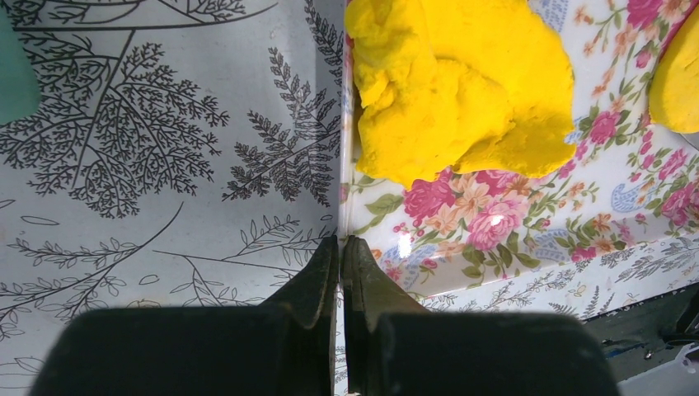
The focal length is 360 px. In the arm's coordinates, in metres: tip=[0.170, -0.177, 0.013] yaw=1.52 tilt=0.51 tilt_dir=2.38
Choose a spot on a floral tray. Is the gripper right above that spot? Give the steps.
Floral tray: at (479, 227)
Spot straight below the gripper: (341, 239)
Offset right in the picture ≈ 0.072 m
Offset up in the picture ≈ -0.008 m (as if seen from straight overhead; perspective puts the point's pixel above the landing spot)
Picture right, in the arm's axes = (cos(yaw), sin(yaw)) = (cos(1.52), sin(1.52)) = (0.051, 0.999)
Picture up, in the arm's axes = (-sin(yaw), cos(yaw)) = (-0.999, 0.051)
Move = offset right × picture right + offset up × picture up = 0.072 × (0.051, 0.999) + (-0.008) × (-0.999, 0.051) = (0.012, 0.072) m
New position = tip + move = (0.170, -0.177) + (0.012, 0.072) = (0.182, -0.105) m
Length of the move = √(0.012² + 0.072²) = 0.073 m
Lined up (within 0.02 m)? 0.073 ≥ 0.02, so no
